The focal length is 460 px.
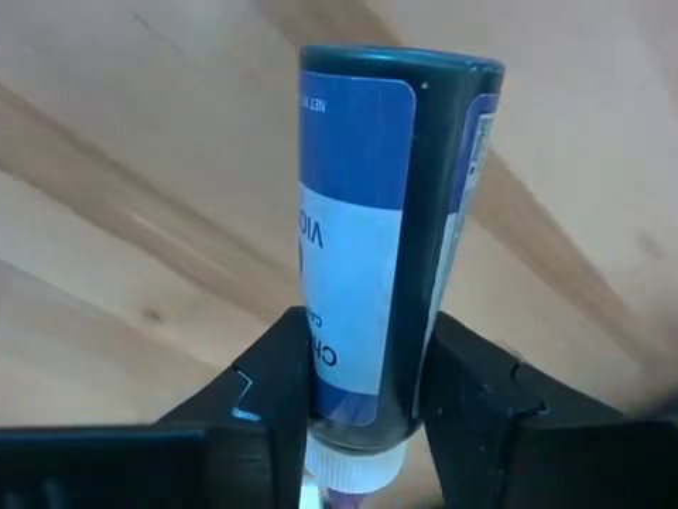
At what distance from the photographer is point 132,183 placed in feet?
0.434

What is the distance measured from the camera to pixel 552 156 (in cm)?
13.8

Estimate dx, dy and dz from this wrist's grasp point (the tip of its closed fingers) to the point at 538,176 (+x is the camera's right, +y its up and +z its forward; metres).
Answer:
(0.053, 0.042, 0.032)

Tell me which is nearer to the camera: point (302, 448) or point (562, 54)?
point (302, 448)

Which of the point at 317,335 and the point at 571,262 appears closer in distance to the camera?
the point at 317,335

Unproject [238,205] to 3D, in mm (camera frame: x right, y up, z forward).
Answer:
(-31, 15, 140)

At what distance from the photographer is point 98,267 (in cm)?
15.0

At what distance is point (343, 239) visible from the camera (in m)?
0.069

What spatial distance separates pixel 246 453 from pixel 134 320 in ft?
0.435

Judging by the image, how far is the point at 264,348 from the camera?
0.267ft

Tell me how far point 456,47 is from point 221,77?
6.0 centimetres

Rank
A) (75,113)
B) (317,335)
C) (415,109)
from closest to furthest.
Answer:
(415,109) < (317,335) < (75,113)

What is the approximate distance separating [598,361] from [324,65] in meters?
0.192

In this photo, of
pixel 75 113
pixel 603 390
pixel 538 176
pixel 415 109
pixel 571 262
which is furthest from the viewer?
pixel 603 390

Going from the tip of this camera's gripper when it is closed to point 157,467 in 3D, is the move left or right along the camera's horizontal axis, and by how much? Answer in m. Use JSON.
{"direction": "left", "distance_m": 0.022}

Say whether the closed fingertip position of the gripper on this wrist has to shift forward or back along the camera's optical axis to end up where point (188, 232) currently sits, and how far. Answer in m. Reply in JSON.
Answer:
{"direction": "forward", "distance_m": 0.035}

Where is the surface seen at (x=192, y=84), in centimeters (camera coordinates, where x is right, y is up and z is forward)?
(-3.8, 4.4, 11.7)

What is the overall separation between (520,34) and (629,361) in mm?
154

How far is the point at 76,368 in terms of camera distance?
0.178 meters

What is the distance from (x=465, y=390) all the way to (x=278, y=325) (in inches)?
1.52

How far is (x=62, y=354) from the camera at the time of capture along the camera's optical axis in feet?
0.568

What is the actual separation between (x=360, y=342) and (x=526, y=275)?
0.110m

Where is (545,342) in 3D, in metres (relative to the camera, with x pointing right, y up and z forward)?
(0.084, -0.036, 0.189)

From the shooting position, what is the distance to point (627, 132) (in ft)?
0.442

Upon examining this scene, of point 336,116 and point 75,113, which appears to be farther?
point 75,113

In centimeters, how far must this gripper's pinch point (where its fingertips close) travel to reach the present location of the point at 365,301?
3.8

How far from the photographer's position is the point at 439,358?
0.272ft
